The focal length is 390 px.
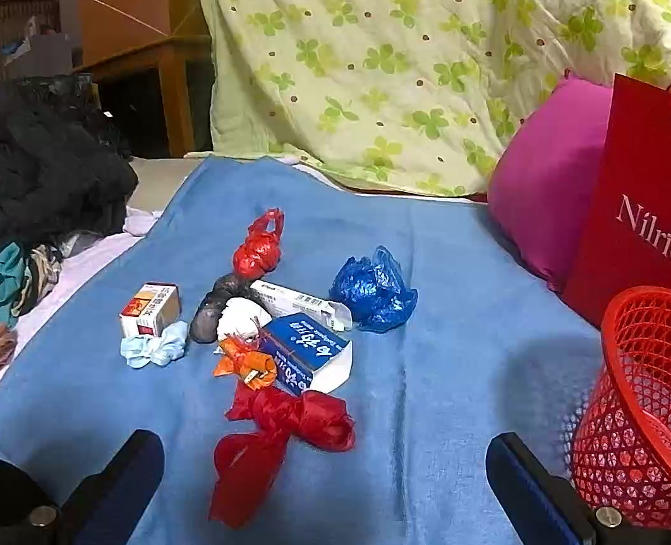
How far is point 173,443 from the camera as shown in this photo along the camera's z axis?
31.1 cm

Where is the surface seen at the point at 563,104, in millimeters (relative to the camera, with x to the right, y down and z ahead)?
(414, -319, 574)

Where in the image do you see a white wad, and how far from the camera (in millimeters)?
(240, 316), 423 millimeters

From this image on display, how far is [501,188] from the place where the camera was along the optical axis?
0.675 meters

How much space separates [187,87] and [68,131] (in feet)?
1.437

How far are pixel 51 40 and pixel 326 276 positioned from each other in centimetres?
457.8

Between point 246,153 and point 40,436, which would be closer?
point 40,436

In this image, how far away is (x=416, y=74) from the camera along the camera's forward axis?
0.985 m

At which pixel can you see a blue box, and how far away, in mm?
[306, 351], 362 mm

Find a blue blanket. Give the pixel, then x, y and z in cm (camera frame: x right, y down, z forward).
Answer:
[442,379], at (11.0, 10.7, 37.3)

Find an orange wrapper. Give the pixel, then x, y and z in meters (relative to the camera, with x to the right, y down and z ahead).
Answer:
[246,364], at (-0.089, 0.091, 0.374)

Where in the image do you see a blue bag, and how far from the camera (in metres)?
(373, 288), 0.425 metres

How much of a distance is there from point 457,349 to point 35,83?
1258 millimetres

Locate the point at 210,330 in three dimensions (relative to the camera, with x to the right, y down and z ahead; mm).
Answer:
(-143, 64, 423)

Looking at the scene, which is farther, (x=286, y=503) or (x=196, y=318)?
(x=196, y=318)

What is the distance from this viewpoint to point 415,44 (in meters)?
0.953

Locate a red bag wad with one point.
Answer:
(281, 433)

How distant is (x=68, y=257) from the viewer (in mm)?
685

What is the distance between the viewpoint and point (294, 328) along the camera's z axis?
393mm

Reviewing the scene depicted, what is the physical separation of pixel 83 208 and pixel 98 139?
1.020 feet

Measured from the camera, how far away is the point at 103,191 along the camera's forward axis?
0.710m

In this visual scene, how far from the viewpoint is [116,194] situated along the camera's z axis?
0.775m

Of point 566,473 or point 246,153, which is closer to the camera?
point 566,473
